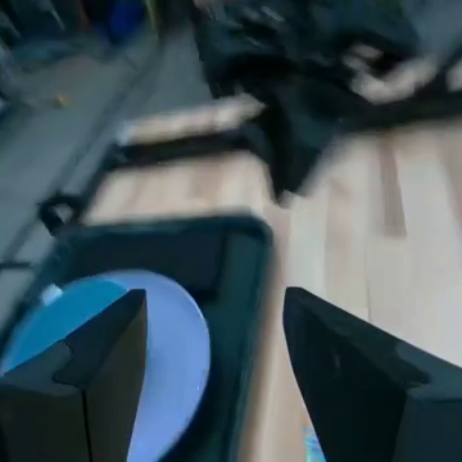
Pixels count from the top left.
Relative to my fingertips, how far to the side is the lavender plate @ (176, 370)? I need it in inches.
left by 0.6
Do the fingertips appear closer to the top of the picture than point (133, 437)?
yes
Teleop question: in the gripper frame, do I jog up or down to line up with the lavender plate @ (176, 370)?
down
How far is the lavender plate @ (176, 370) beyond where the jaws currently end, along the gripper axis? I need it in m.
0.255
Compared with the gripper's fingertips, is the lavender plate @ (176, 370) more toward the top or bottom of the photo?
bottom
